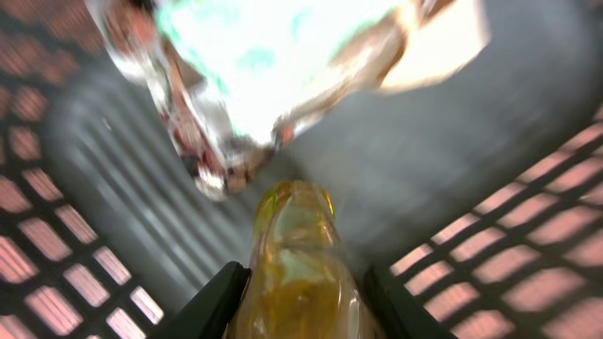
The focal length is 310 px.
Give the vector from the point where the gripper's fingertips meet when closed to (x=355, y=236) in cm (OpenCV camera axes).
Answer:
(4.1, 1.7, 13.5)

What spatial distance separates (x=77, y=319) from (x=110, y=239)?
5.9 centimetres

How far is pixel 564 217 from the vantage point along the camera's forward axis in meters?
0.16

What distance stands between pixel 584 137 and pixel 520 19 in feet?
0.30

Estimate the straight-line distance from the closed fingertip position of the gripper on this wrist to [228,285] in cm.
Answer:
2.6

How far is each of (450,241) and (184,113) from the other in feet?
0.62

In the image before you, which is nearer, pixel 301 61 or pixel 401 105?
pixel 301 61

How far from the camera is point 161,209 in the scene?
0.731 feet

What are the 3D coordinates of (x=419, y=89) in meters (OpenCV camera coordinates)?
(0.084, -0.057, 0.218)

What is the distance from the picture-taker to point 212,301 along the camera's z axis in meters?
0.07

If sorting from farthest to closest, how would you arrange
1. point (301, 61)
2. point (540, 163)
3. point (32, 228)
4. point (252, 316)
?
point (540, 163)
point (32, 228)
point (301, 61)
point (252, 316)

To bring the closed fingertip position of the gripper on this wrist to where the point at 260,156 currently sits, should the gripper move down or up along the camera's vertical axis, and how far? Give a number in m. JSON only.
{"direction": "up", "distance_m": 0.042}

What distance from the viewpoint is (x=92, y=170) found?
21.6 cm

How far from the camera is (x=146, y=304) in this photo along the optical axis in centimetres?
20.6

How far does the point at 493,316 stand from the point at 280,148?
0.513ft

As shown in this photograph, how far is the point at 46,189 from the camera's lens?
0.19 metres

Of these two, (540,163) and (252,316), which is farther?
(540,163)

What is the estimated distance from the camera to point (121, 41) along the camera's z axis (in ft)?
0.56

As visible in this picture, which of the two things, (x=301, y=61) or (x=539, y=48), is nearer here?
(x=301, y=61)

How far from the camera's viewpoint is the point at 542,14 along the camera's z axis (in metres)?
0.21

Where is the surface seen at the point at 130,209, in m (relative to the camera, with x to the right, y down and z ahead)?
(-0.125, 0.029, 0.221)

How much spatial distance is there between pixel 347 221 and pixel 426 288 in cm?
7.0

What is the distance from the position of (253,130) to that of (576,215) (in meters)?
0.18

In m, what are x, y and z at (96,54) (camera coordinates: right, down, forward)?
(-0.129, -0.073, 0.190)

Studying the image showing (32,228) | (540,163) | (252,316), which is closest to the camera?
(252,316)

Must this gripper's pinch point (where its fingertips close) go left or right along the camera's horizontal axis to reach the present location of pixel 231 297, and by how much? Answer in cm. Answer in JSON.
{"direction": "left", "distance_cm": 1.7}

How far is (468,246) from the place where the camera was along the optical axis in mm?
188
